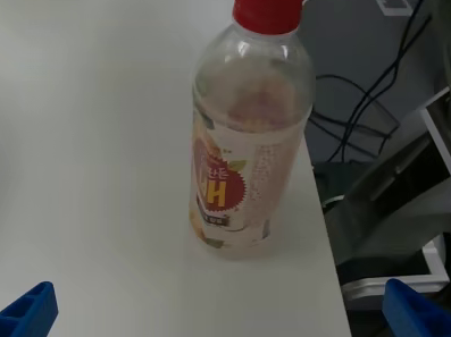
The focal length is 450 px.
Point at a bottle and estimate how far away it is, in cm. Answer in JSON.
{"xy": [250, 131], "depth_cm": 23.2}
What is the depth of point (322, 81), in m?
1.641
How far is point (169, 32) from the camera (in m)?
0.517
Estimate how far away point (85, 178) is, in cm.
38.1
